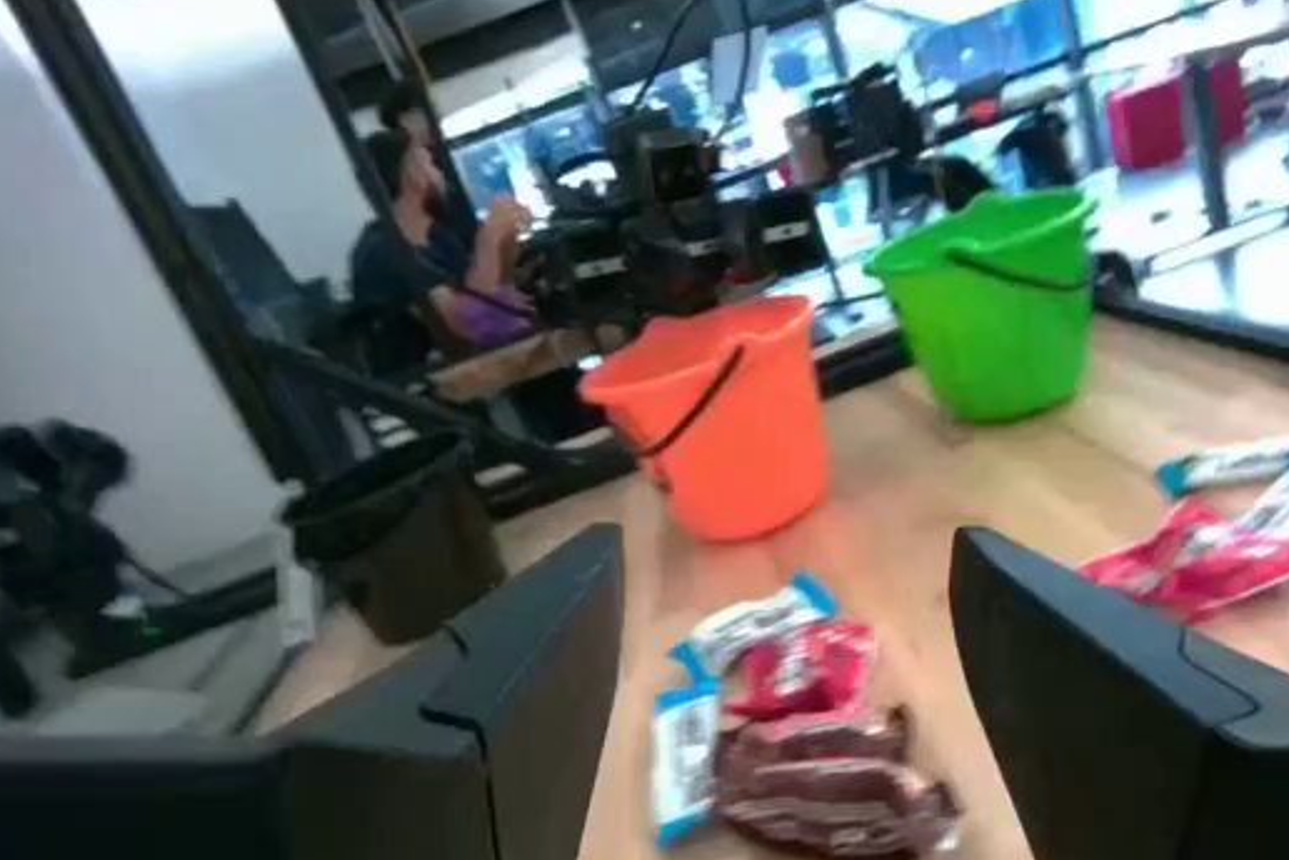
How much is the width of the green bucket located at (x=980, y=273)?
About 0.129 m across.

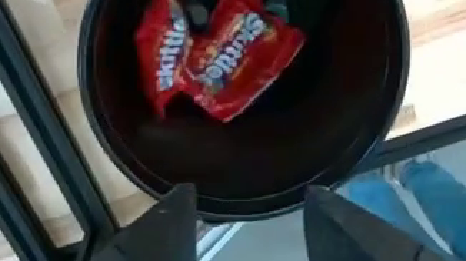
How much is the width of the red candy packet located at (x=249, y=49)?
About 0.050 m across.

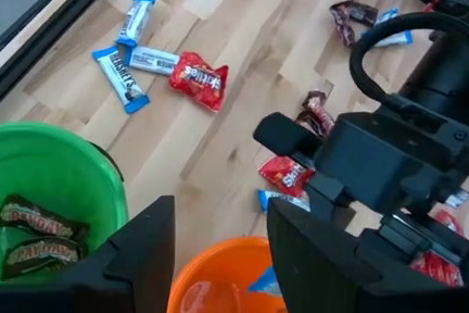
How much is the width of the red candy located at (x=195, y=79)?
About 0.049 m across.

